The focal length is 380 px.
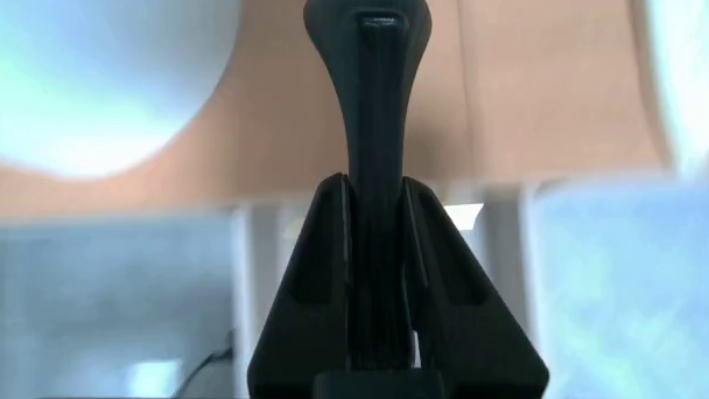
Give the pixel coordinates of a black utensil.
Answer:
[366, 70]

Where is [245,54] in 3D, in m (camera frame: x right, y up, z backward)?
(-0.055, 0.073, -0.191)

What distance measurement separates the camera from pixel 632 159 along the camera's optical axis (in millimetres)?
178

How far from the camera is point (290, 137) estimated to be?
19.5cm

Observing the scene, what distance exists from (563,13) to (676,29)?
4.7 cm

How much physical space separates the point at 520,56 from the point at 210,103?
0.515 ft

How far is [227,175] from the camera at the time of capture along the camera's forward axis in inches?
7.72

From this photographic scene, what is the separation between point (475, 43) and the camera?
0.19m

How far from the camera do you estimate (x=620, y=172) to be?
0.18 meters

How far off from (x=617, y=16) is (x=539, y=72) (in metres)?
0.04

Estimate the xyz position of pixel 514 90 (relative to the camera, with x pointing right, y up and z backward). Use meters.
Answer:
(0.078, 0.053, -0.186)

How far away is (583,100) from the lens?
7.19 inches

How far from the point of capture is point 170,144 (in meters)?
0.20

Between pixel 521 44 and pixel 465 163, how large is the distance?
0.07 meters

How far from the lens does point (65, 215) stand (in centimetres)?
20.7
